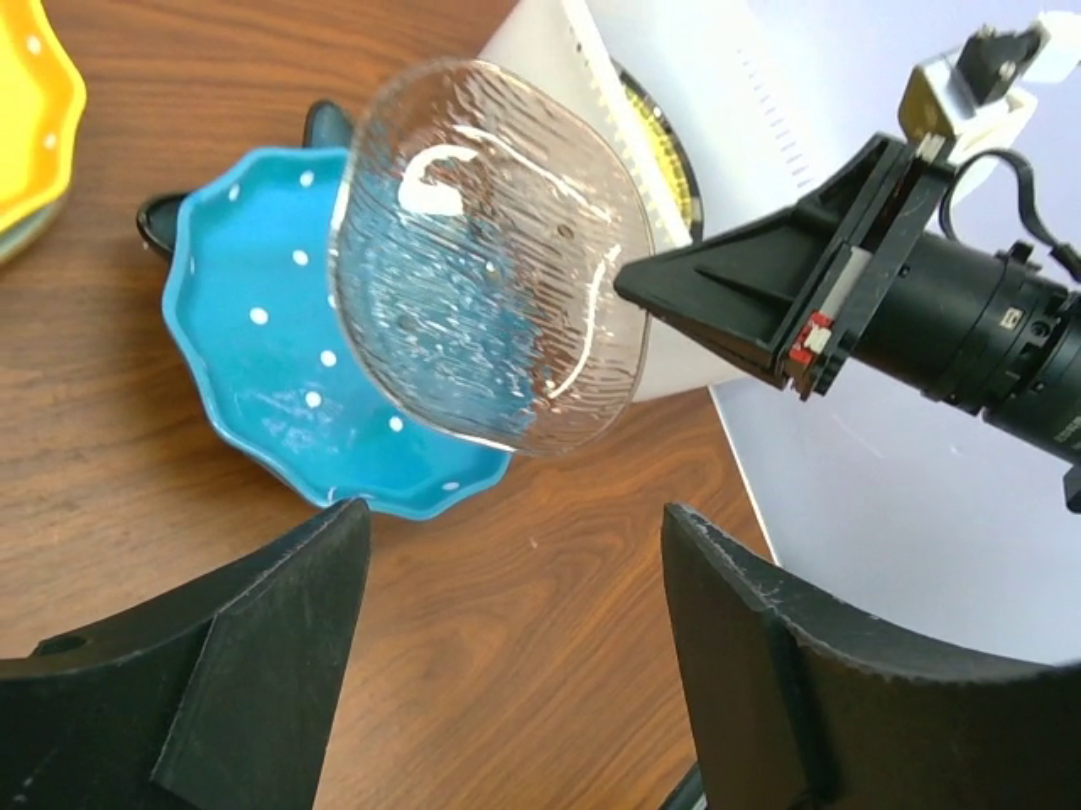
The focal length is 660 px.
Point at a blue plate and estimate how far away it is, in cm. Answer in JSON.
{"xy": [287, 392], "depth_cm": 29.7}
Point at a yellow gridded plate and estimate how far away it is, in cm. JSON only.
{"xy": [43, 100], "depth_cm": 27.8}
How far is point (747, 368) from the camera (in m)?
0.289
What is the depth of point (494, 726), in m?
0.383
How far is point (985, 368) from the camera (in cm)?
23.3
